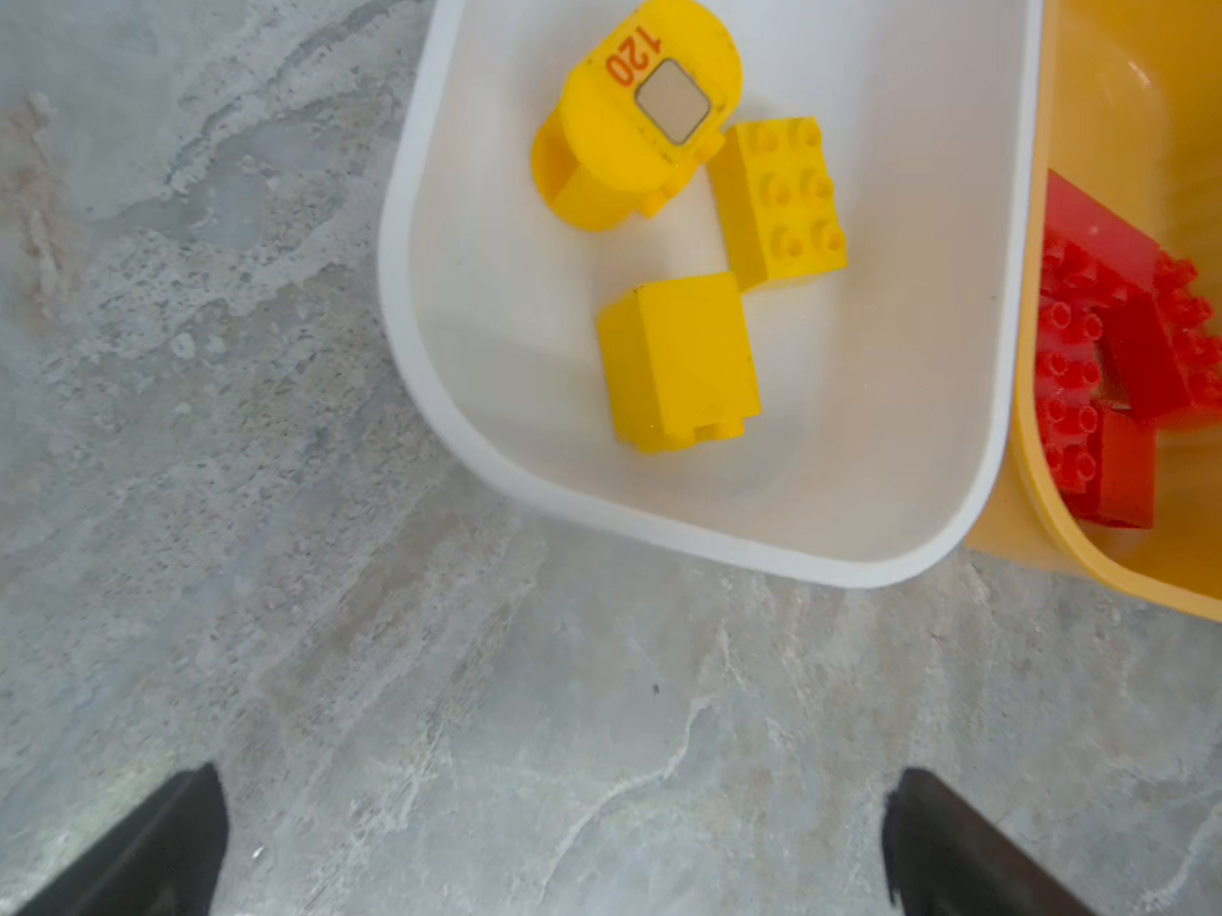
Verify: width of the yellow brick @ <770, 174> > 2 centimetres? Yes.
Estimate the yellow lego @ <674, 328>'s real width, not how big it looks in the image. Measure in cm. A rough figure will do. 4 centimetres.
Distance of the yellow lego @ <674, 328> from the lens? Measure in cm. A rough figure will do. 19 centimetres.
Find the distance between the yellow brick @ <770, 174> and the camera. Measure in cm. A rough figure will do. 22 centimetres.
